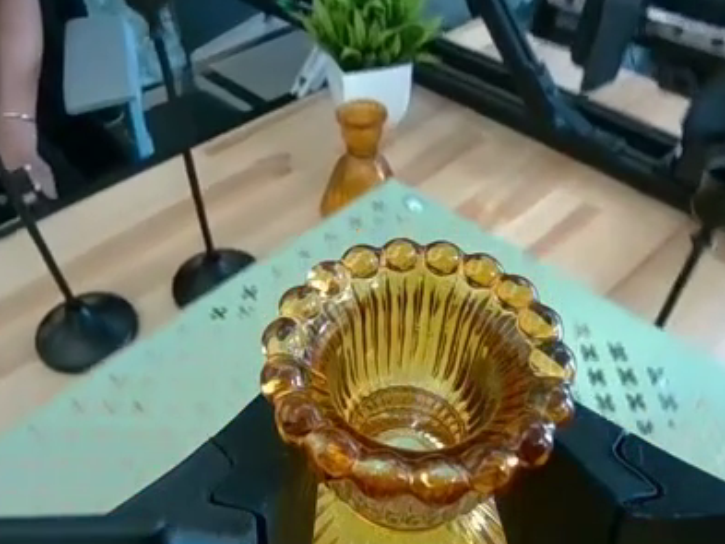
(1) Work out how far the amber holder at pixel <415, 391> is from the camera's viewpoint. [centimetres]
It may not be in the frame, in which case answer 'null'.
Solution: Approx. 10.1 cm
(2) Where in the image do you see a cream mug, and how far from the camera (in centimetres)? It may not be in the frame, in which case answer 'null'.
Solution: null
